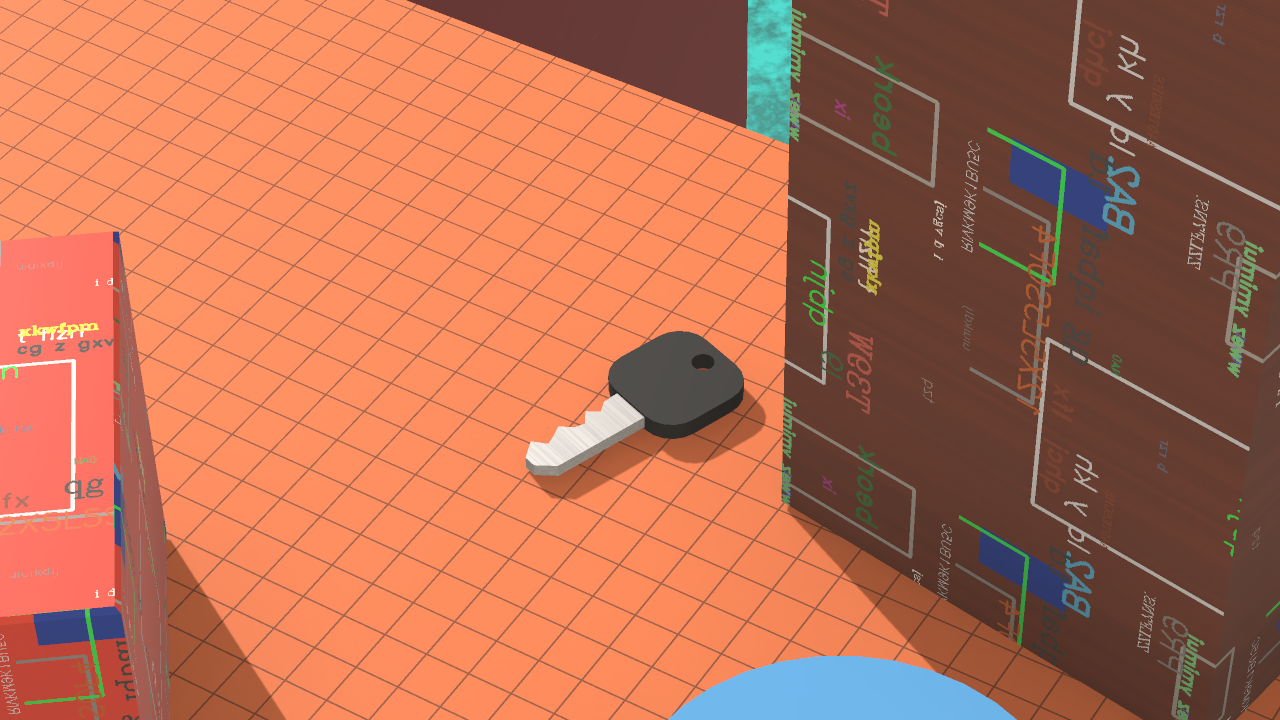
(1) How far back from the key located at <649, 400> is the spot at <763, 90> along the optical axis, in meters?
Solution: 1.487 m
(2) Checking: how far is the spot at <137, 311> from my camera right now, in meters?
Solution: 0.598 m
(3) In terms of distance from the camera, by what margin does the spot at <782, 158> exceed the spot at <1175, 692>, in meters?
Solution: 0.109 m
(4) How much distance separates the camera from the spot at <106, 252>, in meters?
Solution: 0.509 m
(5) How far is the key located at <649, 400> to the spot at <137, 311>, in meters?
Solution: 0.094 m
